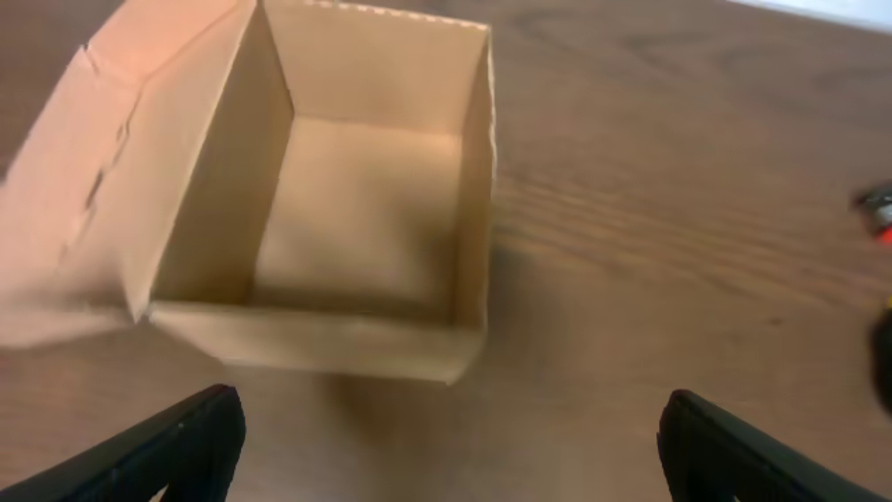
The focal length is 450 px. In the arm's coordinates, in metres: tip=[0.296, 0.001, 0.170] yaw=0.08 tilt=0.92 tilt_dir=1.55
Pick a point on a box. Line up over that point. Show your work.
Box: at (245, 193)
Spot straight below the gripper: (403, 451)
Offset right in the picture ≈ -0.102 m
Offset up in the picture ≈ 0.136 m
Picture right, in the arm's axes = (cos(yaw), sin(yaw)) = (cos(0.08), sin(0.08)) = (0.997, 0.080)
Picture up, in the arm's axes = (-sin(yaw), cos(yaw)) = (-0.080, 0.997)
Move = offset right · picture right + offset up · picture up = -0.102 · (0.997, 0.080) + 0.136 · (-0.080, 0.997) = (-0.113, 0.127) m
Goal = tip + move = (0.296, 0.001) + (-0.113, 0.127) = (0.183, 0.128) m
Distance to move = √((-0.113)² + 0.127²) = 0.170 m
Already lined up (within 0.02 m)? 0.170 ≥ 0.02, so no
